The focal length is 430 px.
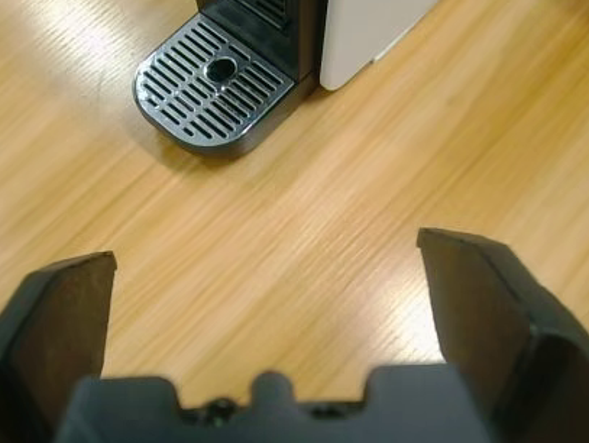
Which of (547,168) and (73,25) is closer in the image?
(547,168)

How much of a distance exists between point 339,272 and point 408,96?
0.129m

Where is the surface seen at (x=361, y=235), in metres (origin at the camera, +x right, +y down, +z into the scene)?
(0.039, 0.008, 0.257)

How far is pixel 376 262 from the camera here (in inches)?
9.86

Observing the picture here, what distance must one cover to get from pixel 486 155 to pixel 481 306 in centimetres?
21.0

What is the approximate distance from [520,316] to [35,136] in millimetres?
296

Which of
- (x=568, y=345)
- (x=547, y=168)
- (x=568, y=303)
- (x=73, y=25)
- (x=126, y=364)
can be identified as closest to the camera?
(x=568, y=345)

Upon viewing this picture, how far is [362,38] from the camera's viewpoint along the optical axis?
0.273 metres

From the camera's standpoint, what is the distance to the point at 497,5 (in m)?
0.333

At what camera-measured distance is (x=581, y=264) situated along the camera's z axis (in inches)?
10.01

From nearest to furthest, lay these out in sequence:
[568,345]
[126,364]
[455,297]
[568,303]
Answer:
[568,345]
[455,297]
[126,364]
[568,303]

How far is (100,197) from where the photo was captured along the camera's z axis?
0.856 ft

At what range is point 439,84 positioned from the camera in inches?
11.92

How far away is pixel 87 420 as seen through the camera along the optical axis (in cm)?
5.0

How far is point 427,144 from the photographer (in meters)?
0.284

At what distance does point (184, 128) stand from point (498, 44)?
0.715 feet

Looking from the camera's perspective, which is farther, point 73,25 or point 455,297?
point 73,25

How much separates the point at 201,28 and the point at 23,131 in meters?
0.132

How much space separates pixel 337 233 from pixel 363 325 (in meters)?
0.056

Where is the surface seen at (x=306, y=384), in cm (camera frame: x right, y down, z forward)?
(0.7, 8.6, 22.0)

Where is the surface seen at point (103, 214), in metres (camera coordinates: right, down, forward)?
(-0.116, -0.004, 0.256)

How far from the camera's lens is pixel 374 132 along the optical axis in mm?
286
